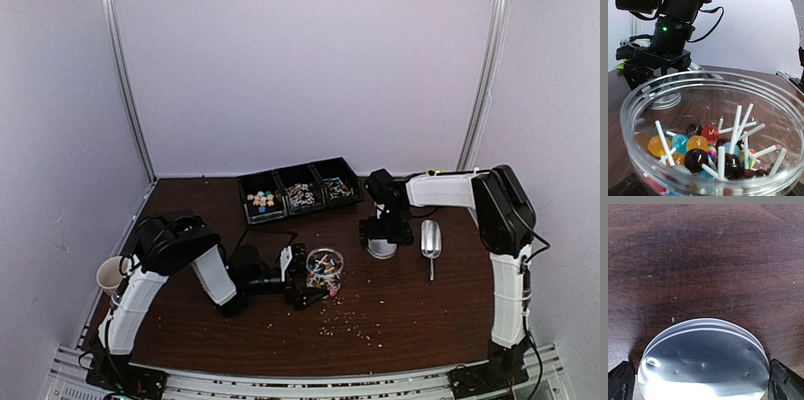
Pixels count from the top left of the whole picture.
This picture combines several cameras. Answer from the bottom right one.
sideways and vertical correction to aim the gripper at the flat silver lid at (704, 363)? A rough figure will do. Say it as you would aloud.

Right: zero centimetres, then up: two centimetres

